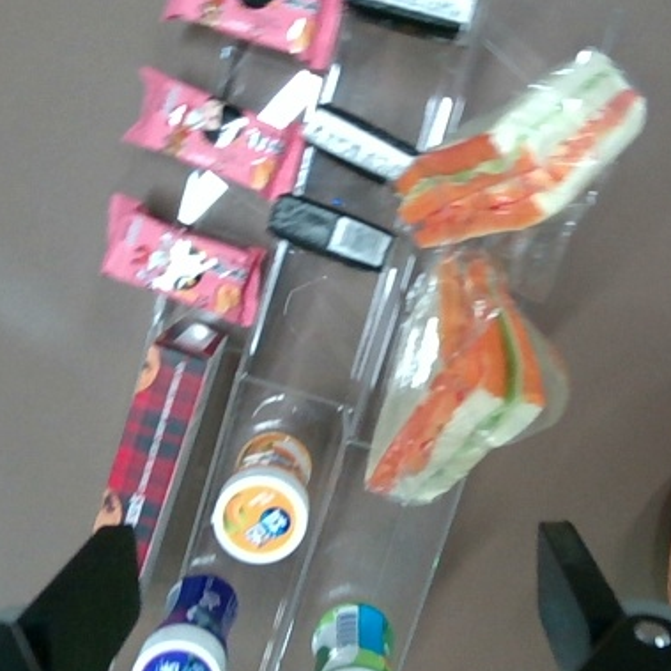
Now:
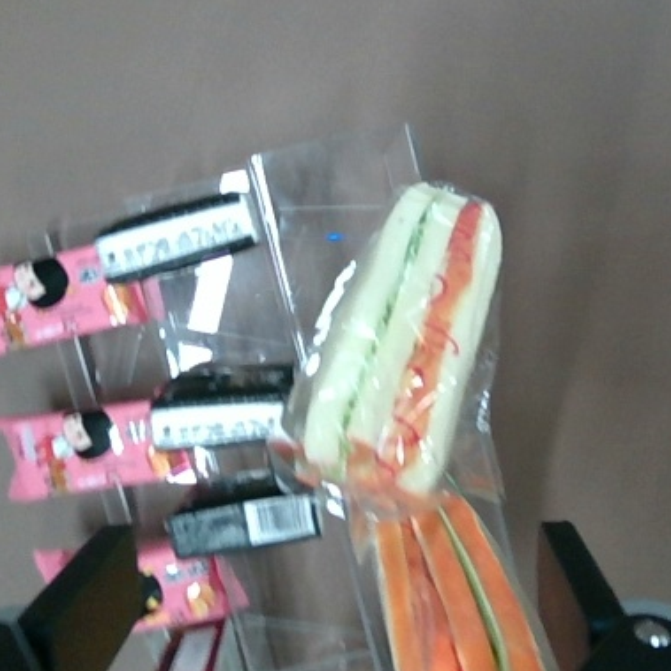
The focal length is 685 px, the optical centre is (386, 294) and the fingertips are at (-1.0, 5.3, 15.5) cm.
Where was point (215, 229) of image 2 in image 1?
[439, 4]
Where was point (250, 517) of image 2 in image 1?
[339, 228]
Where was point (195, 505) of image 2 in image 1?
[303, 198]
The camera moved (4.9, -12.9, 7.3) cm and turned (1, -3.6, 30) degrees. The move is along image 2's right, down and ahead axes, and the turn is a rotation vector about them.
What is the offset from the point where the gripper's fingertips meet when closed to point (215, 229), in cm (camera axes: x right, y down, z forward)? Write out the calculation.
Same point in image 1: (439, 4)
Lens distortion: small
With the camera's turn undone = (439, 4) rotated by (-1, 3.6, -30) degrees = (332, 19)
Disparity in y = 19 - 229 = -210 px
Pixels from centre = 19 - 294 = -275 px
Depth = (focal length * move down - pixels from centre * move ahead) / disparity = (685 * (-12.9) - (-275) * 7.3) / (-210) = (-8836.5 - (-2007.5)) / (-210) = -6829 / (-210) = 32.5 cm
Right of the camera = (x - centre x) * depth / focal length = (215 - 386) * 32.5 / 685 = -8.1 cm
Down from the camera = (y - centre y) * depth / focal length = (229 - 294) * 32.5 / 685 = -3.1 cm
Offset = (right, down, depth) - fingertips = (-8.1, -3.1, 32.5) - (-1.0, 5.3, 15.5) = (-7.1, -8.4, 17.0) cm
Between the fingers? no
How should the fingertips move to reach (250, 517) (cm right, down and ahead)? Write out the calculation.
Same point in image 1: (339, 228)
Lens distortion: small
With the camera's turn undone = (339, 228) rotated by (-1, 3.6, -30) degrees = (357, 261)
Disparity in y = 261 - 517 = -256 px
Pixels from centre = 261 - 294 = -33 px
Depth = (focal length * move down - pixels from centre * move ahead) / disparity = (685 * (-12.9) - (-33) * 7.3) / (-256) = (-8836.5 - (-240.9)) / (-256) = -8595.6 / (-256) = 33.6 cm
Right of the camera = (x - centre x) * depth / focal length = (250 - 386) * 33.6 / 685 = -6.7 cm
Down from the camera = (y - centre y) * depth / focal length = (517 - 294) * 33.6 / 685 = 10.9 cm
Offset = (right, down, depth) - fingertips = (-6.7, 10.9, 33.6) - (-1.0, 5.3, 15.5) = (-5.7, 5.6, 18.1) cm
Between the fingers? no
